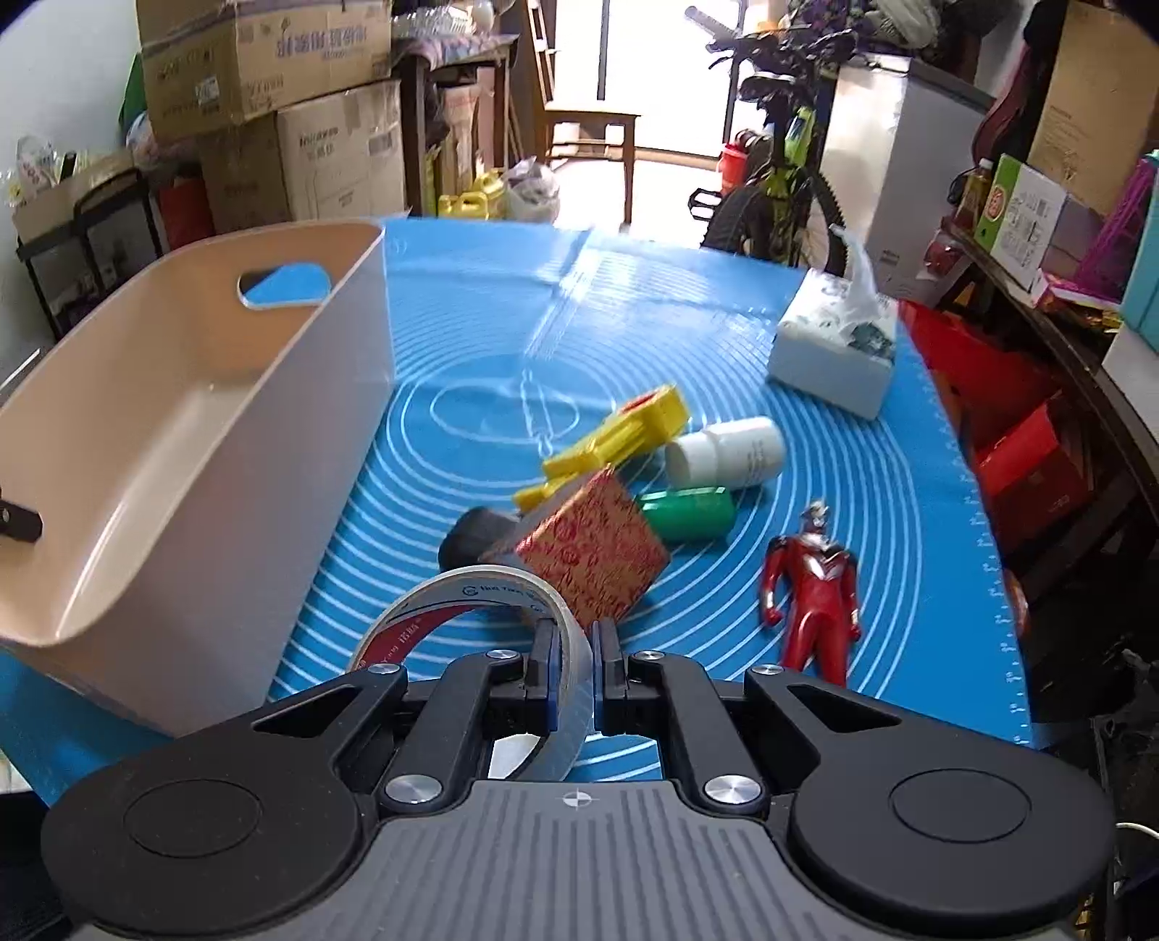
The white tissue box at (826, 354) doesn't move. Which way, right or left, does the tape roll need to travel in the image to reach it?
Right
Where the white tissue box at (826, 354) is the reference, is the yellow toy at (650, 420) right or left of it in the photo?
Left
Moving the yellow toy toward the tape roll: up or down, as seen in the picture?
Down
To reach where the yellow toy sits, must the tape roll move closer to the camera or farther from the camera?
Farther
